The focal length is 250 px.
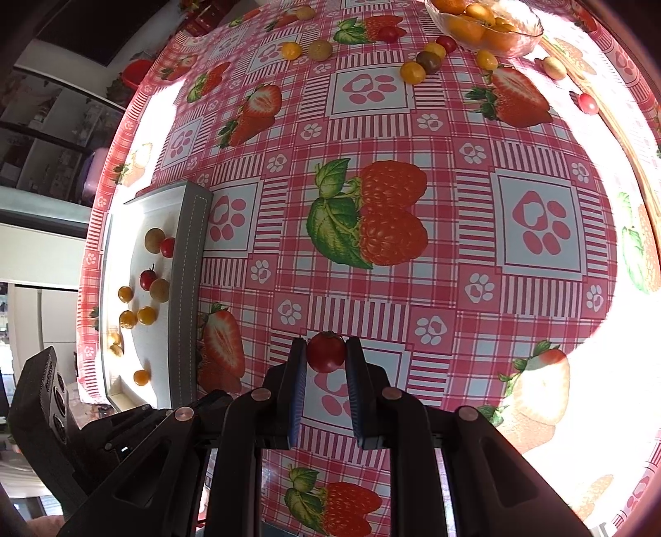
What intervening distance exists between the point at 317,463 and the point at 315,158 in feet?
0.80

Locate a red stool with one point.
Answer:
(136, 72)

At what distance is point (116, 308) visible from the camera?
0.29 m

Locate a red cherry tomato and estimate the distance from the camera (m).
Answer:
(325, 352), 0.116 m

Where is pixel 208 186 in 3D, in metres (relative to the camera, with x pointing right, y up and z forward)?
(-0.120, 0.100, 0.233)

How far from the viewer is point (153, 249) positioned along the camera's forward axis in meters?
0.23

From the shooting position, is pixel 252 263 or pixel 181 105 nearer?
pixel 252 263

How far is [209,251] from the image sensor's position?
0.22 meters

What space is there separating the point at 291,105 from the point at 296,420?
0.25m

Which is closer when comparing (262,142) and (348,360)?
(348,360)

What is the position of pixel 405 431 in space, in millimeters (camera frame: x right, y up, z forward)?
(23, -42, 60)

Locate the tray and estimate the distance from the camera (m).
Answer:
(188, 264), 0.205 m

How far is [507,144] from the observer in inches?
5.08

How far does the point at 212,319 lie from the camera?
214 millimetres

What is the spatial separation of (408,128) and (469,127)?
49mm

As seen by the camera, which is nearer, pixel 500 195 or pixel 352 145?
pixel 500 195

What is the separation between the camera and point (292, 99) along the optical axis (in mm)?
203

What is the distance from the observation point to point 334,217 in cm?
17.6

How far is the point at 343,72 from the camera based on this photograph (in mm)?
185

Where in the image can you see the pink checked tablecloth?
[413,124]

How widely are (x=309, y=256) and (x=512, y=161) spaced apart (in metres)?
0.17
